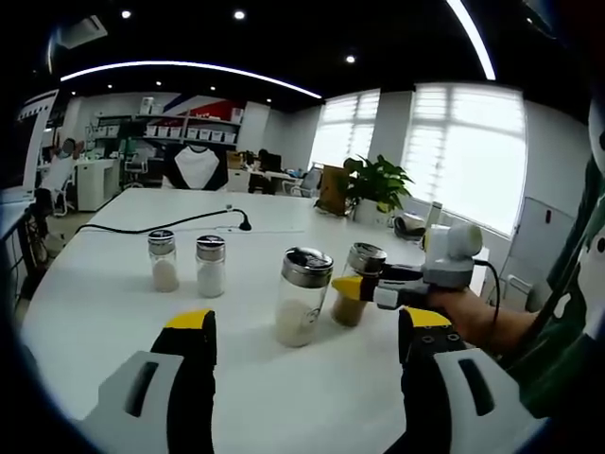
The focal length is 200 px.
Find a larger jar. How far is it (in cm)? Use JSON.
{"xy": [302, 295], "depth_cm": 19.4}
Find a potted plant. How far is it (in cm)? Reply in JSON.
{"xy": [378, 184], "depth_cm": 90.0}
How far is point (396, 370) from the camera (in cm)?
19.0
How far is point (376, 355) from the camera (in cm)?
21.8
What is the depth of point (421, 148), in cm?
218.1
